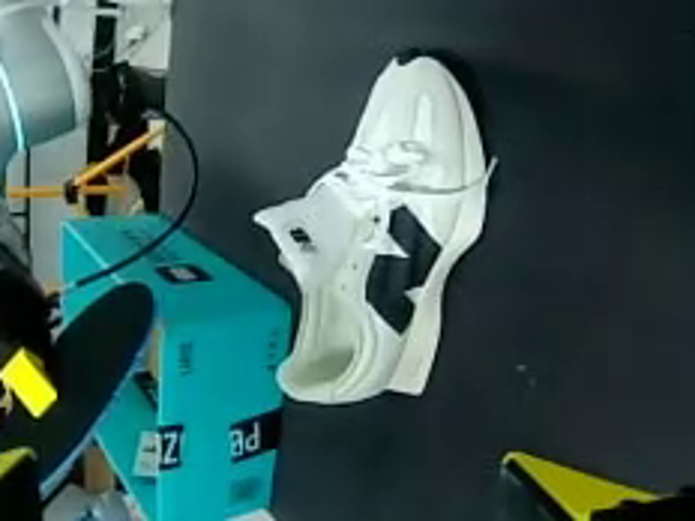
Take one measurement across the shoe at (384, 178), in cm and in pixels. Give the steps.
True span ≈ 27.9 cm
Endpoints: (304, 400), (428, 59)
Apparent span = √((428 - 304)² + (400 - 59)²) = 363 px
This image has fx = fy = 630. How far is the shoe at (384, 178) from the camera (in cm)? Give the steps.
Distance = focal length × true span / apparent span = 630 × 27.9 / 363 = 48.4 cm
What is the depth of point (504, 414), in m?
0.455
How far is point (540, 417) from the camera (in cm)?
42.4
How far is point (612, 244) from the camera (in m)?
0.369
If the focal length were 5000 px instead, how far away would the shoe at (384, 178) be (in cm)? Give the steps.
Distance = focal length × true span / apparent span = 5000 × 27.9 / 363 = 384.3 cm
